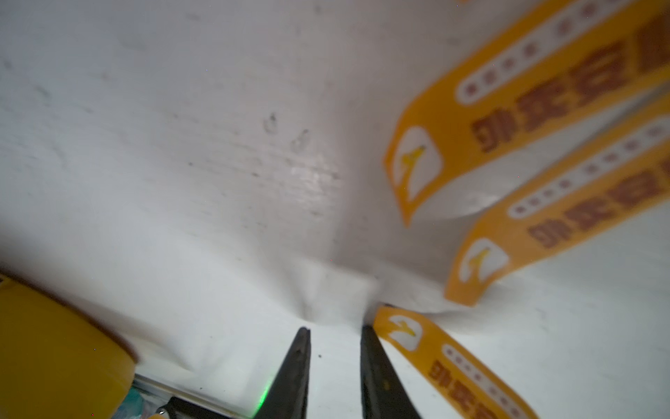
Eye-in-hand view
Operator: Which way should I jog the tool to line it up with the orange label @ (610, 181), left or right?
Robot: right
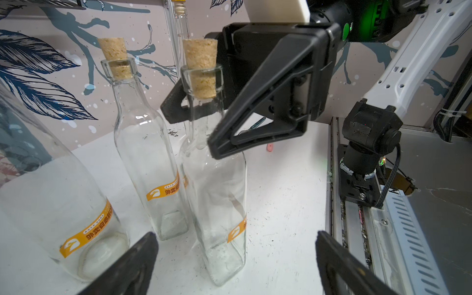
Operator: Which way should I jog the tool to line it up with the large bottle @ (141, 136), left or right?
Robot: left
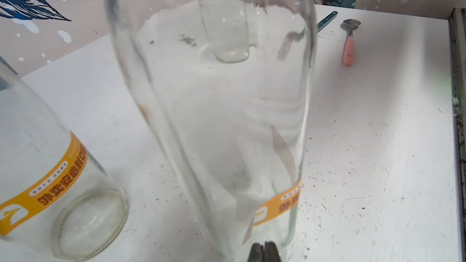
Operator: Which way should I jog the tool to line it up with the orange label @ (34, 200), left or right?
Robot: left
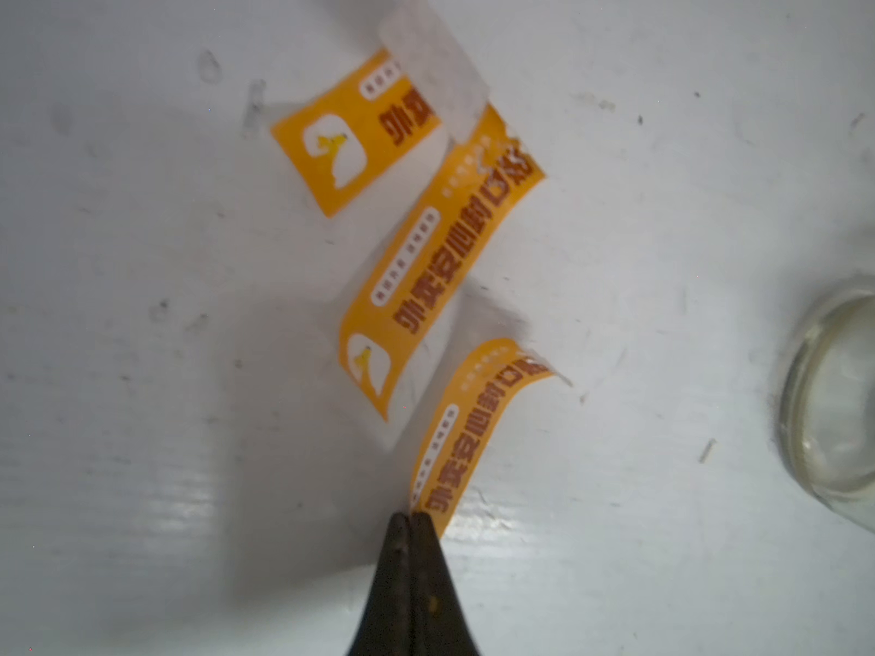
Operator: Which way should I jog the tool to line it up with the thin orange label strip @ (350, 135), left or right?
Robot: left
